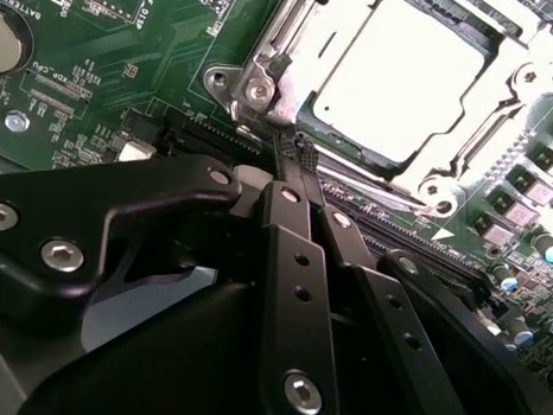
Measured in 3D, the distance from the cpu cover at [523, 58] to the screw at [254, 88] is 82 mm.
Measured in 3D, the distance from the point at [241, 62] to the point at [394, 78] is 47 mm.
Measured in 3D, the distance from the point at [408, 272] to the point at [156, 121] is 83 mm.
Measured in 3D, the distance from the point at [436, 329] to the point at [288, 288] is 42 mm.
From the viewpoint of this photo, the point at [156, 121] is 139 mm away.
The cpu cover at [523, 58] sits 143 mm from the camera.
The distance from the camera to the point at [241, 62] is 146 mm.
